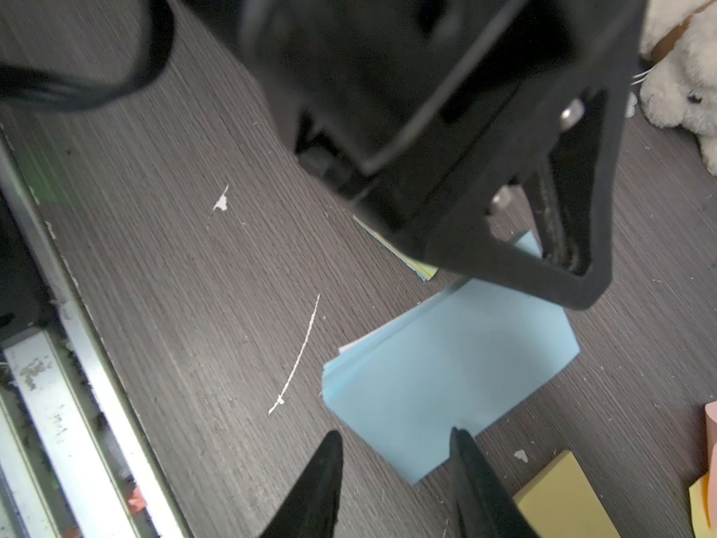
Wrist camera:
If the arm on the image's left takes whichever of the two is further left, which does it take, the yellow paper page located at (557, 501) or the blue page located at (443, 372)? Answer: The blue page.
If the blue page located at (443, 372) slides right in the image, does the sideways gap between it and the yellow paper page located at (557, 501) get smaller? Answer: Yes.
